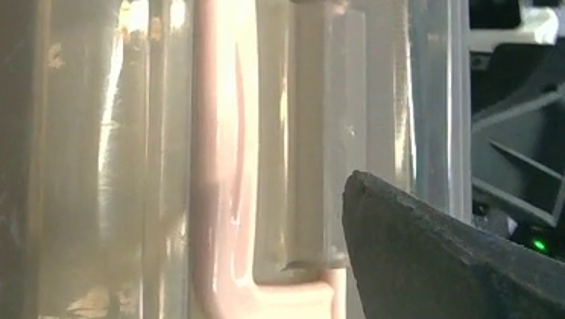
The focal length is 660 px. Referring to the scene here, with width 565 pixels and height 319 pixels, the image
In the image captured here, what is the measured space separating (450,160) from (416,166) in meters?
0.019

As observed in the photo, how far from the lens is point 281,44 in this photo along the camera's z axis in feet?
0.618

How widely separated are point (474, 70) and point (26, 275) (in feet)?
1.112

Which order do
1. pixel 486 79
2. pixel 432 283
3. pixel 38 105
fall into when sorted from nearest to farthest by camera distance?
pixel 432 283 < pixel 38 105 < pixel 486 79

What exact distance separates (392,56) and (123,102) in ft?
0.385

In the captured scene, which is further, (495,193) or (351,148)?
(495,193)

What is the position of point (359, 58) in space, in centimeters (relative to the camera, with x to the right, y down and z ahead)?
(2.4, -3.3, 21.6)

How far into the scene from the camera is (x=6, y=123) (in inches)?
5.50

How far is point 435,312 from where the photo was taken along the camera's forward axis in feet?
0.359

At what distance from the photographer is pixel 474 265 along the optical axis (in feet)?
0.322

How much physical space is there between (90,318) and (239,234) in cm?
4.6

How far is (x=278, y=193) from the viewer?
0.617 ft

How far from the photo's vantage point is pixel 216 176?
16.6 centimetres

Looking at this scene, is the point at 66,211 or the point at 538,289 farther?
the point at 66,211

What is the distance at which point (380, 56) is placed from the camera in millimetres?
227

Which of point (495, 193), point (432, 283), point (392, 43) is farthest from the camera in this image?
point (495, 193)

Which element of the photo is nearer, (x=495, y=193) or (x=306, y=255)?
(x=306, y=255)

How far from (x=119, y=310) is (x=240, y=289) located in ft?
0.126

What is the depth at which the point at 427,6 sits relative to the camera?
248mm

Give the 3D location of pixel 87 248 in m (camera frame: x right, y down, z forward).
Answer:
(-0.042, 0.019, 0.138)

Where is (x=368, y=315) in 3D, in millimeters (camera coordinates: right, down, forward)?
(16, 31, 141)

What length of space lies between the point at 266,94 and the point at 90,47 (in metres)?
0.059

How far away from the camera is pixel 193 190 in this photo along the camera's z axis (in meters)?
0.163
